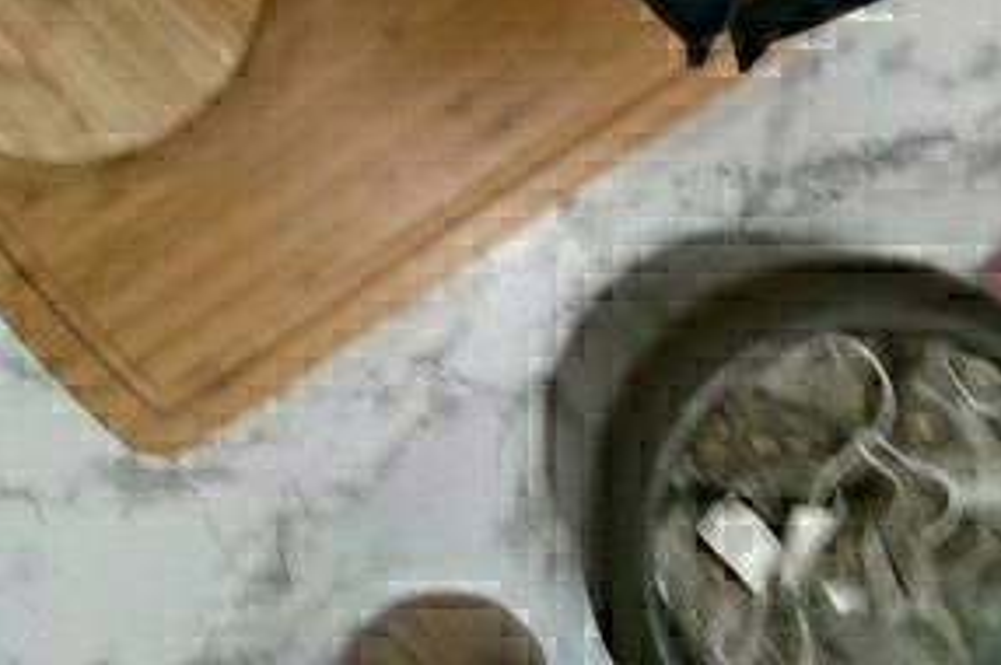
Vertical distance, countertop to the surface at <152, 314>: 1.9 centimetres
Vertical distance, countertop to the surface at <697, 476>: 13.9 centimetres
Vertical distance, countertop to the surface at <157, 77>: 4.4 centimetres
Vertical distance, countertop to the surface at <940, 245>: 0.0 centimetres
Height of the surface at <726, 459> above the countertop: 13.8 centimetres
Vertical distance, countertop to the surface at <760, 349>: 14.2 centimetres
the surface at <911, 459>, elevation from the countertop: 15.2 centimetres
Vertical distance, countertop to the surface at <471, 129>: 1.8 centimetres
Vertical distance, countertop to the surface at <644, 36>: 1.6 centimetres
